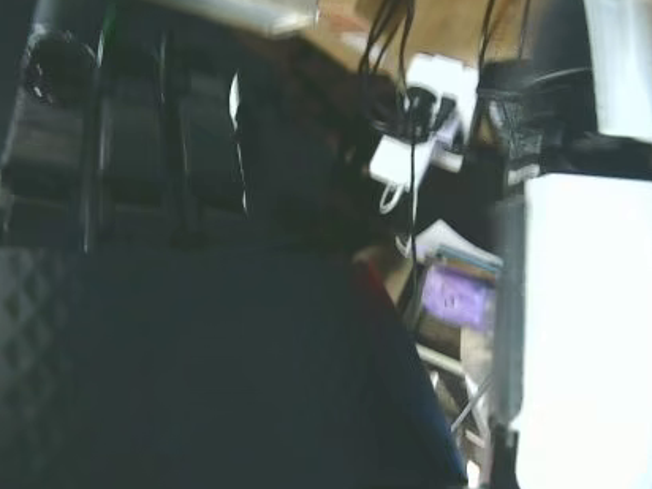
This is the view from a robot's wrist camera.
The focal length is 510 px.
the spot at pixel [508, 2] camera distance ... 50.2 cm.
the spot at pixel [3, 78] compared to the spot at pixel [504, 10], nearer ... The spot at pixel [3, 78].
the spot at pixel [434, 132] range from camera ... 59.6 cm.
